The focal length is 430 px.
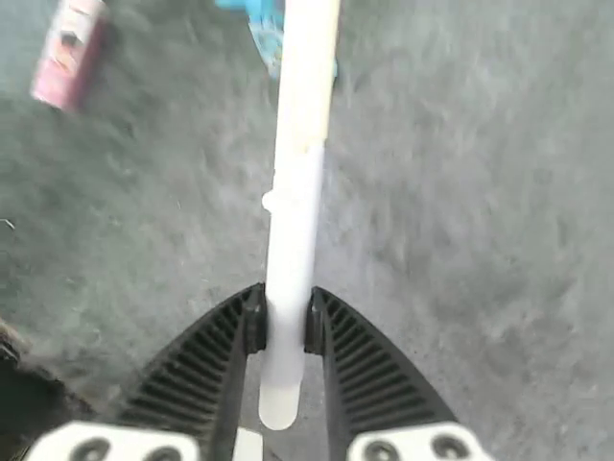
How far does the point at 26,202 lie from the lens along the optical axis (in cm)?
23.7

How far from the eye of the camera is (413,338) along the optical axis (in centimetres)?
26.8

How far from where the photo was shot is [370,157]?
0.831ft

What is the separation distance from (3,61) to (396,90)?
0.698ft

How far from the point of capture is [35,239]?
24.0cm

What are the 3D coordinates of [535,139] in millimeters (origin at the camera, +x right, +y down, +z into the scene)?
(132, -55, 262)

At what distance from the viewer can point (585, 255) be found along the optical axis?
0.900 ft

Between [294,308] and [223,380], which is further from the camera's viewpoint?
[294,308]

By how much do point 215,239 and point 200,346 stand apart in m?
0.153

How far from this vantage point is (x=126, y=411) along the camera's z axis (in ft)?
0.267

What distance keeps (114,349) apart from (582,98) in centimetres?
31.4

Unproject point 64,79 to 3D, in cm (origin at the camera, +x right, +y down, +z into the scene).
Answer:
(-12.6, -7.6, 21.7)

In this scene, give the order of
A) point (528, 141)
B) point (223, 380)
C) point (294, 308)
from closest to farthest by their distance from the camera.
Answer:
1. point (223, 380)
2. point (294, 308)
3. point (528, 141)

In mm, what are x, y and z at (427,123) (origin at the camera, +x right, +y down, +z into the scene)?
(65, -63, 254)

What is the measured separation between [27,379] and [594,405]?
351 millimetres

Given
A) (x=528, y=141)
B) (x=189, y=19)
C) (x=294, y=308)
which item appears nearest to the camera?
(x=294, y=308)

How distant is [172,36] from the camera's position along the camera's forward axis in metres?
0.233

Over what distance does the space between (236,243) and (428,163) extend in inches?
4.83

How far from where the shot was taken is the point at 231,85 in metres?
0.240

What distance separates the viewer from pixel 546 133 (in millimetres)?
262

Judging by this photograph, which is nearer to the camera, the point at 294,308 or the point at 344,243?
the point at 294,308

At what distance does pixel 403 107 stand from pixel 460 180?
56 mm

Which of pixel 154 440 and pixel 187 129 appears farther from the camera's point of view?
pixel 187 129
